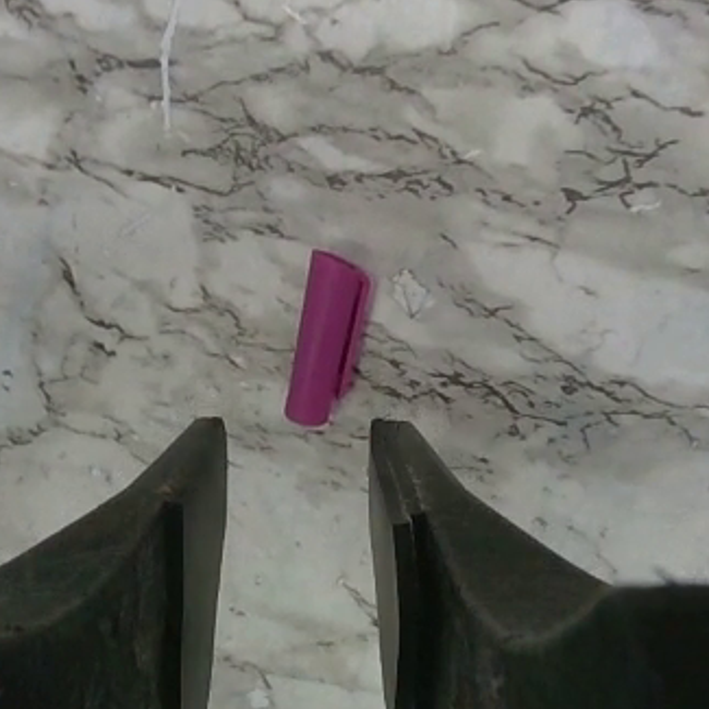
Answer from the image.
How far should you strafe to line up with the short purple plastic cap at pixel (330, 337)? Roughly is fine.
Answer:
6 millimetres right
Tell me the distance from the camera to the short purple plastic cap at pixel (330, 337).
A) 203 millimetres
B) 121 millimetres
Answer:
A
